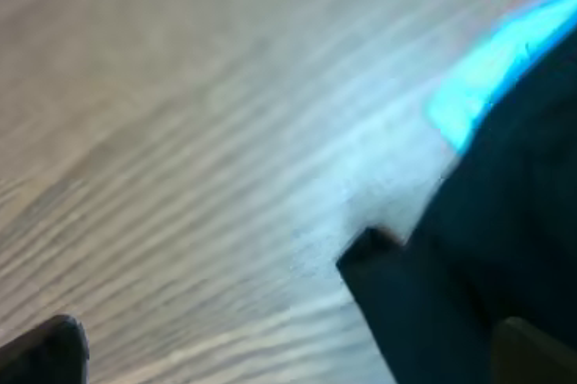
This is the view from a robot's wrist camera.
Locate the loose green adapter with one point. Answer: not in view
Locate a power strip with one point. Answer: not in view
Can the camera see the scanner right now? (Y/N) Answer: N
